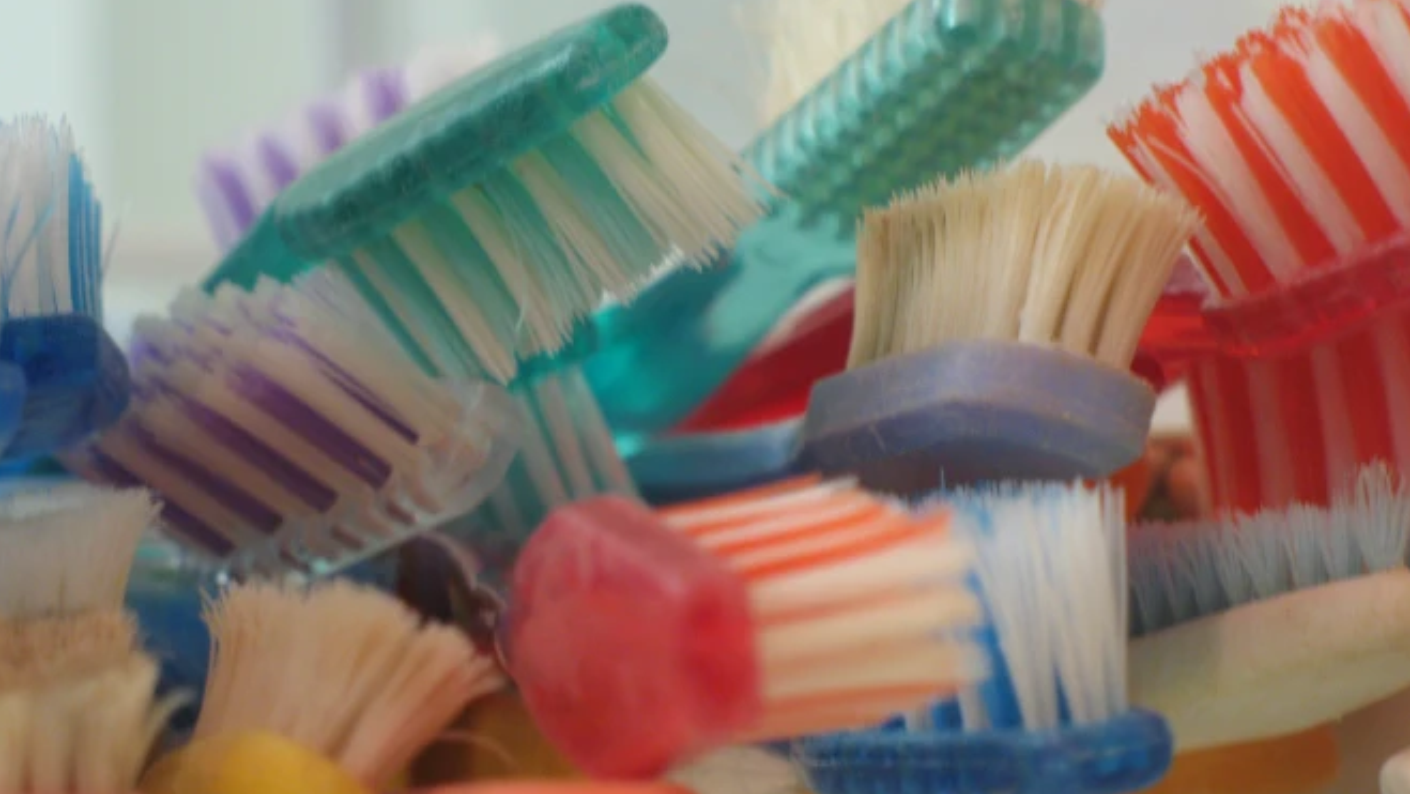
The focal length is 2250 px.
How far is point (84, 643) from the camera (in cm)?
10.0
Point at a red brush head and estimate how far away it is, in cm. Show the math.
Position in the image: (630, 640)
Opposite edges: (557, 512), (692, 756)
Apparent span = sqrt((692 - 557)^2 + (756 - 512)^2) = 279 px
Actual span ≈ 1.2 cm
Distance from the camera = focal length * actual span / apparent span = 2250 * 1.2 / 279 = 9.7 cm
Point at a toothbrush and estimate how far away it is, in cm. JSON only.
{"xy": [880, 95], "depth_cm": 12.0}
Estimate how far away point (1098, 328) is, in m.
0.113
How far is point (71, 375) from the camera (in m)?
0.111
